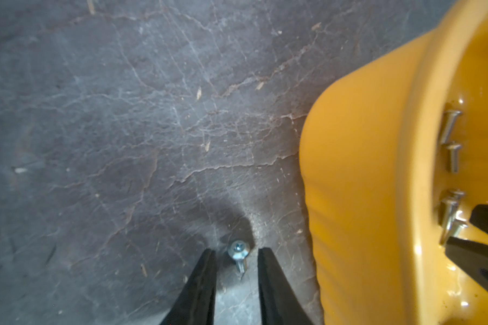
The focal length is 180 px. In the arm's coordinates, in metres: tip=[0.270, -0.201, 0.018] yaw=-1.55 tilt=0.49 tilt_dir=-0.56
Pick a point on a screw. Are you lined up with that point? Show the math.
Screw: at (240, 247)
Where the gripper would land: (231, 259)
Offset right in the picture ≈ 0.005 m
Offset up in the picture ≈ 0.005 m
Picture right, in the arm's axes = (cos(yaw), sin(yaw)) = (cos(-1.55), sin(-1.55)) = (0.021, -1.000)
Picture up, in the arm's axes = (-sin(yaw), cos(yaw)) = (1.000, 0.021)
Move = offset right × picture right + offset up × picture up = 0.005 × (0.021, -1.000) + 0.005 × (1.000, 0.021) = (0.005, -0.005) m
New position = tip + move = (0.270, -0.201) + (0.005, -0.005) = (0.275, -0.206) m
Length of the move = √(0.005² + (-0.005)²) = 0.007 m
Lined up (within 0.02 m)? 0.007 < 0.02, so yes
